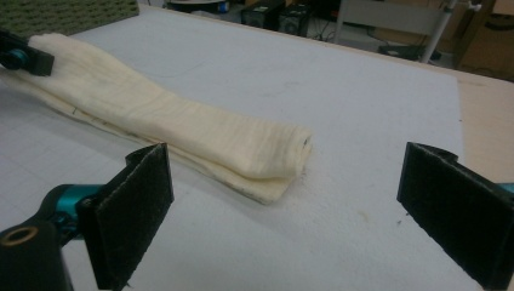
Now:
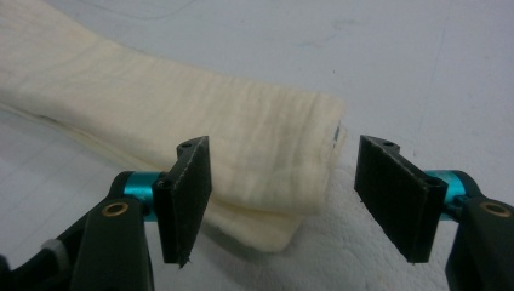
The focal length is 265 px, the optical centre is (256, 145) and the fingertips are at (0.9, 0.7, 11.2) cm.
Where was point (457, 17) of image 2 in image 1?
[360, 82]
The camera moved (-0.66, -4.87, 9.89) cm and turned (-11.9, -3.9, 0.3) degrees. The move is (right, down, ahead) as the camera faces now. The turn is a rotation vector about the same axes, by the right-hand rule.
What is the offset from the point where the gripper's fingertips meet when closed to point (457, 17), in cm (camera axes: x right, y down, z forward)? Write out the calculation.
In image 1: (360, 82)
Lens distortion: small
Corrected for the turn = (360, 82) rotated by (11.9, 3.9, -0.3) degrees = (390, 16)
Disparity in x = 390 − 457 = -67 px
Pixels from centre = 390 − 256 = 134 px
Depth = (focal length × move right − pixels from centre × move ahead) ÷ disparity = (265 × (-0.66) − 134 × 9.89) ÷ (-67) = (-174.9 − 1325.26) ÷ (-67) = -1500.16 ÷ (-67) = 22.4 cm
Right of the camera ≈ 17.2 cm
Down from the camera ≈ -10.9 cm
From the fingertips = (right, down, depth) − fingertips = (17.2, -10.9, 22.4) − (0.9, 0.7, 11.2) = (16.3, -11.6, 11.2) cm
Would closing now pinch that exact spot? no
